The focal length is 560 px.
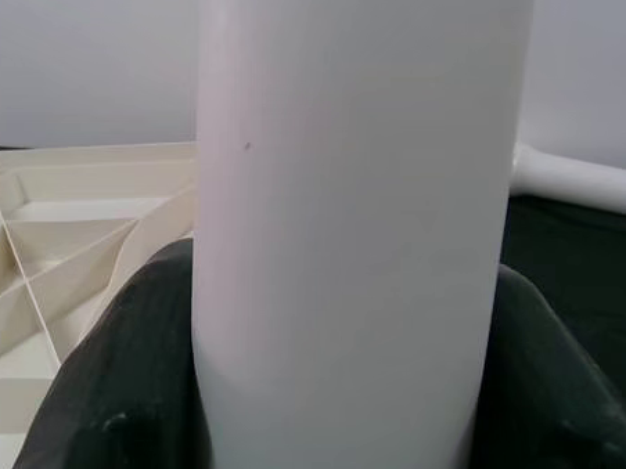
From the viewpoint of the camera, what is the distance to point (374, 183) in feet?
0.182

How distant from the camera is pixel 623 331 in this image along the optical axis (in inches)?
13.04

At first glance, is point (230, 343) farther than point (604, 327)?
No

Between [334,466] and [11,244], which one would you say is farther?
[11,244]

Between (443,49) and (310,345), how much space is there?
3.2 cm

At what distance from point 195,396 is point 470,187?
0.124 feet

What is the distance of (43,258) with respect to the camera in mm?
340

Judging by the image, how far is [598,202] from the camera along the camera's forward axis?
0.424m

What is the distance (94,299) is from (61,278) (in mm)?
30

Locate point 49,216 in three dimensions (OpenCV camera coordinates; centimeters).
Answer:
(-20.0, -1.4, 41.0)

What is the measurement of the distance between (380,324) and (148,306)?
0.027 meters

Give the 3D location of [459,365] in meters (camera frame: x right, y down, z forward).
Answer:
(0.016, 0.014, 0.062)

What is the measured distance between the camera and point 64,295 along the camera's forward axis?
0.307 m

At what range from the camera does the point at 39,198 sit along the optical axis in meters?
0.431

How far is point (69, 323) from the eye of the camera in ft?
1.007

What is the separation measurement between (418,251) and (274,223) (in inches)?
0.57

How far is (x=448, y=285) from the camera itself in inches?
2.33

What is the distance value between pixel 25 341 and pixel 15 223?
8.0cm

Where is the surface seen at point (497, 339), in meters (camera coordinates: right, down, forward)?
(0.021, 0.012, 0.066)

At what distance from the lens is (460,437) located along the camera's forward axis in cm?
6.4
